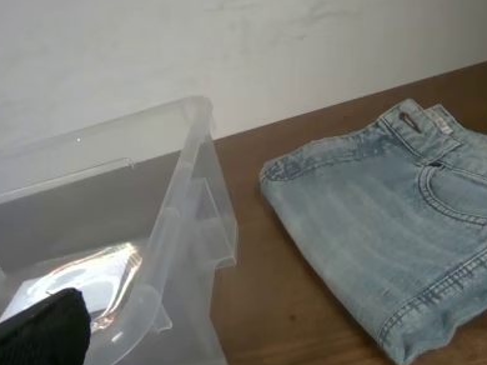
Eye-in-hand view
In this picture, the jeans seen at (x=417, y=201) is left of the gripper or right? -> right
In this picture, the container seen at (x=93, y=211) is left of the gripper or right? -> left
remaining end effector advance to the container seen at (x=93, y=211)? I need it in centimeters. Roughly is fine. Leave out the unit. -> 30
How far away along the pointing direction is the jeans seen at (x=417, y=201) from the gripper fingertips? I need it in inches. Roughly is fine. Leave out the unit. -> 9
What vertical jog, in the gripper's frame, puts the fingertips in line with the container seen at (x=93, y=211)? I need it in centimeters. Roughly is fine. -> down: 16
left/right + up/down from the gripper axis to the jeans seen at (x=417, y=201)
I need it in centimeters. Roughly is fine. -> right: 11, down: 10
